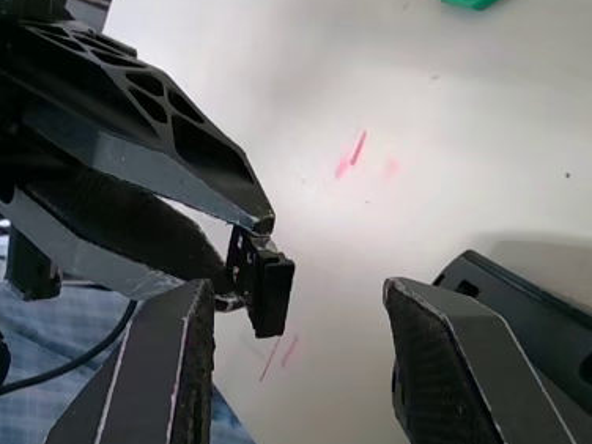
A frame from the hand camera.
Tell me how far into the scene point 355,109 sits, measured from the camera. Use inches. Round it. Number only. 10
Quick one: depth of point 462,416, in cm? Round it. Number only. 7
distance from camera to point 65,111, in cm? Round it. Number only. 11
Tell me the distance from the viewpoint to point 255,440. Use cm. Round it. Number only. 26
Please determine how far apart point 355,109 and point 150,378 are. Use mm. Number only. 206
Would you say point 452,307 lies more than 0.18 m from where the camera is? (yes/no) no
